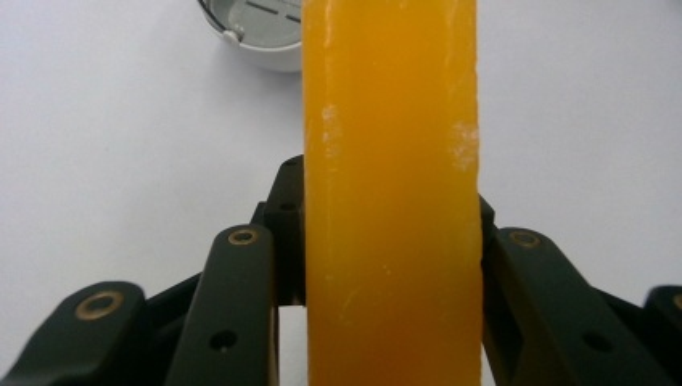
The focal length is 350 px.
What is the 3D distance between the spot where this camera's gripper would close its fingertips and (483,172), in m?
0.130

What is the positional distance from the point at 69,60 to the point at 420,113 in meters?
0.258

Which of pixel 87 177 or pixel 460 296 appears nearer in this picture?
pixel 460 296

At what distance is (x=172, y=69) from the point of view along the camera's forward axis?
0.224 meters

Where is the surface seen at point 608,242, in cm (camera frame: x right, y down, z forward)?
(15.5, 2.8, 20.1)

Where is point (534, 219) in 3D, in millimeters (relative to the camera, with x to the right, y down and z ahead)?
(114, 15, 204)

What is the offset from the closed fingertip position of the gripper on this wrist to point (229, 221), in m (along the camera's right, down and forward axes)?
(-0.071, 0.021, 0.099)

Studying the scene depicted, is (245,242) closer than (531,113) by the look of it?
Yes

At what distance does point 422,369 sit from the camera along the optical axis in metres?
0.072

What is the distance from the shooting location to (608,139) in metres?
0.211

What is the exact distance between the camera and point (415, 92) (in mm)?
71

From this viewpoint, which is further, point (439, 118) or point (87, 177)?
point (87, 177)

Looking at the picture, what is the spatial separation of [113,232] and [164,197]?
3.6 cm

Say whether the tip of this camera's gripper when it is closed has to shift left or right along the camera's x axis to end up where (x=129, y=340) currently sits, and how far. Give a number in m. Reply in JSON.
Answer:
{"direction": "left", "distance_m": 0.038}

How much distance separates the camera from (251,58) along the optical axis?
0.184 m

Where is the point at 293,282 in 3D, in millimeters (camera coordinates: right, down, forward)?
(-12, 22, 86)

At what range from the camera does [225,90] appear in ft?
0.725

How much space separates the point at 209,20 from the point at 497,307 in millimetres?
176

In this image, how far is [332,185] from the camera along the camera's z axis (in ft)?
0.233

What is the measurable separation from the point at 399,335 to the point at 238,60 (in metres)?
0.207

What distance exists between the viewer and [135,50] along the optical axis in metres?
0.227

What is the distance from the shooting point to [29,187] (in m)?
0.211

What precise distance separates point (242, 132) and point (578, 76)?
0.700ft

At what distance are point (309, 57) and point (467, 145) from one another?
3.7 centimetres

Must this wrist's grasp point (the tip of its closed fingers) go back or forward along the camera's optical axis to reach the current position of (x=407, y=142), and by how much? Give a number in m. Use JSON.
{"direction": "back", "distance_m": 0.037}
